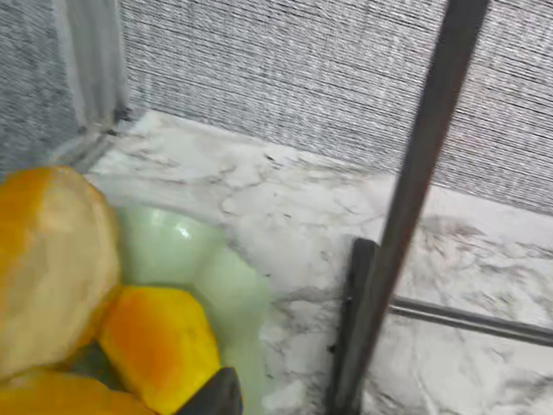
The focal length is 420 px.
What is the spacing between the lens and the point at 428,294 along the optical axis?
1.330ft

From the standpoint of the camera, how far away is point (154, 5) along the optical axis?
514mm

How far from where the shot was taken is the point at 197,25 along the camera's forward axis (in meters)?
0.517

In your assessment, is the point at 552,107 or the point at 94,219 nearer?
the point at 94,219

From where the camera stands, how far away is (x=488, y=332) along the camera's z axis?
37.6 centimetres

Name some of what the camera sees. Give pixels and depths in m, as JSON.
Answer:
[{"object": "pale green plate", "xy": [184, 247], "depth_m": 0.372}]

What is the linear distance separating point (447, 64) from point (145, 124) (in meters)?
0.451

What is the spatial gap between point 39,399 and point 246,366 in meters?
0.108

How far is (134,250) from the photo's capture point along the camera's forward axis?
1.224ft

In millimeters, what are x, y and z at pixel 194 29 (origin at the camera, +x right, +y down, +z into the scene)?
(-89, -195, 519)

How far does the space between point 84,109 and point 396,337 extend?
0.417 m

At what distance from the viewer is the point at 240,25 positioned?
0.502 meters

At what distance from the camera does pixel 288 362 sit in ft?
1.191

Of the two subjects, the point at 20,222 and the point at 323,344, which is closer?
the point at 20,222

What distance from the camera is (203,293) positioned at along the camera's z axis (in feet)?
1.184

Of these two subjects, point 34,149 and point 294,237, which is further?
point 34,149

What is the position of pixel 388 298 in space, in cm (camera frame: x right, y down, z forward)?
(6.1, 4.6, 22.5)

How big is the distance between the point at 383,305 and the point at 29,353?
0.664ft
